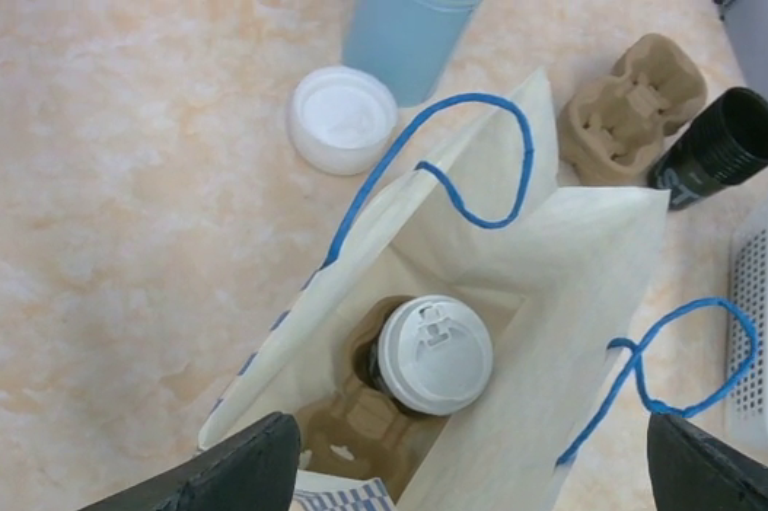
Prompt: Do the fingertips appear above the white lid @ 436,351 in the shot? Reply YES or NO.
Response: NO.

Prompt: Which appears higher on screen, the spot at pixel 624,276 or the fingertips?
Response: The spot at pixel 624,276.

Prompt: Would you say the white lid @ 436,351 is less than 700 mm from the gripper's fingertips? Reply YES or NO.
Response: YES.

